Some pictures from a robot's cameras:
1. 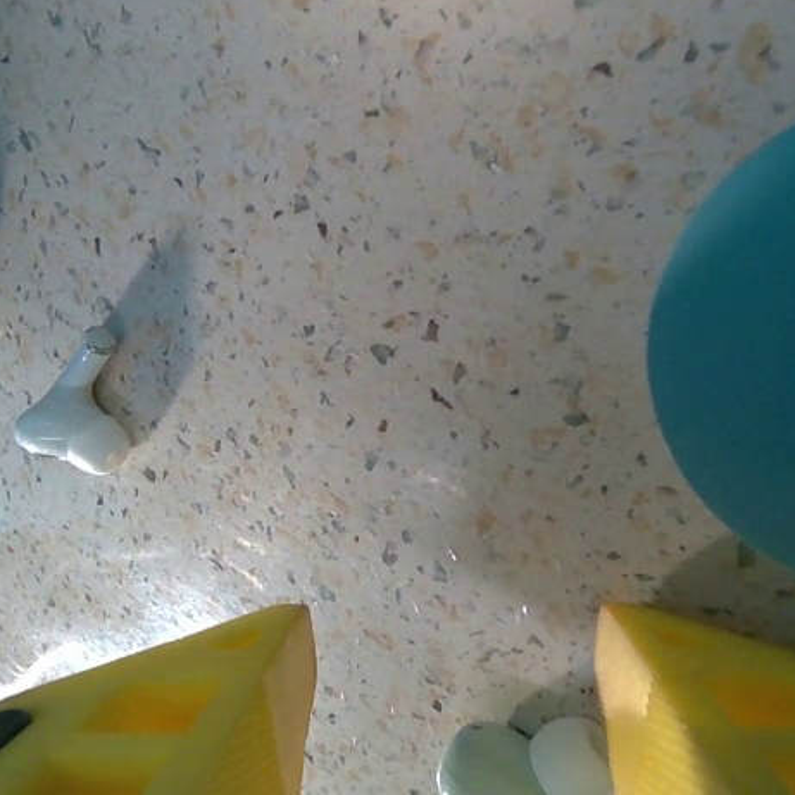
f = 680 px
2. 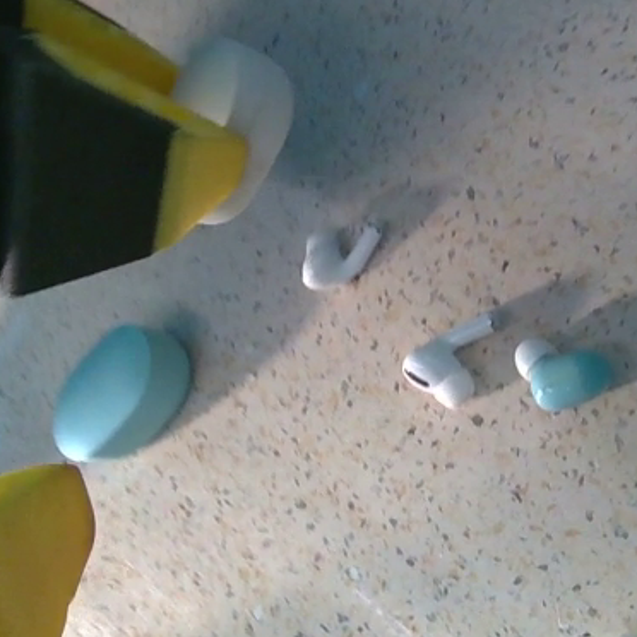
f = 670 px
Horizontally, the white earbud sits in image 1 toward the left.
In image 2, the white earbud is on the right.
